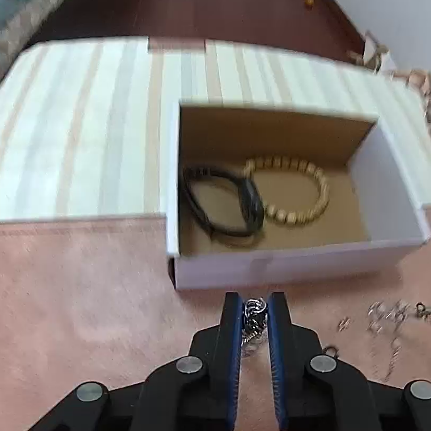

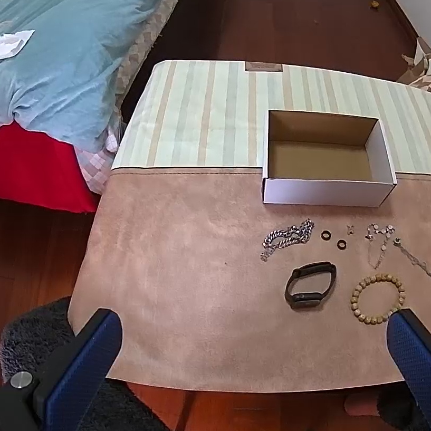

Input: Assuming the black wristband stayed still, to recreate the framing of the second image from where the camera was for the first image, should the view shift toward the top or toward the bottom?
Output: Toward the top
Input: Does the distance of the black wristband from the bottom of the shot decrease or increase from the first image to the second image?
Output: Decrease
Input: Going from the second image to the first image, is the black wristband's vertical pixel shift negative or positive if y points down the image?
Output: Negative
